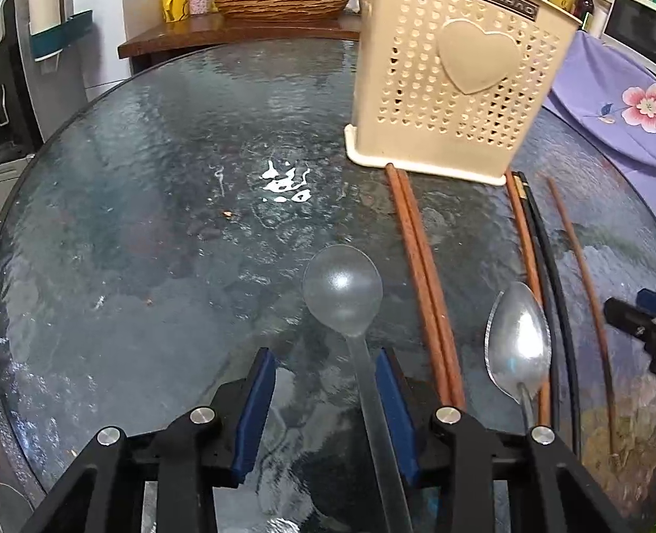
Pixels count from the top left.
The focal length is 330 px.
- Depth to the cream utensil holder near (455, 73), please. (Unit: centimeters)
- Maybe 16.4 centimeters.
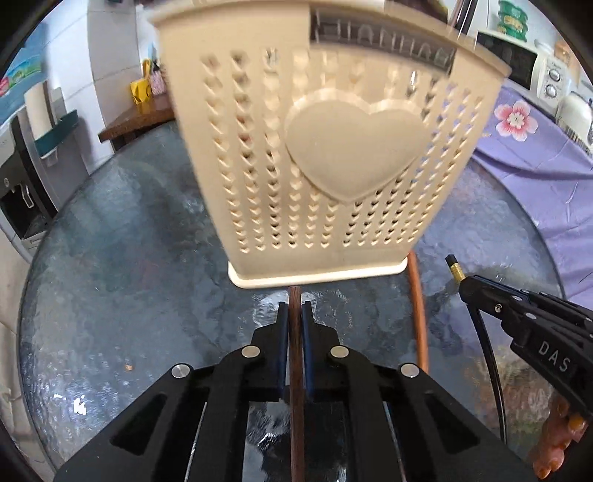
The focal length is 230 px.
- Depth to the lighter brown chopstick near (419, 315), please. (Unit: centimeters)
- Maybe 13.4 centimeters.
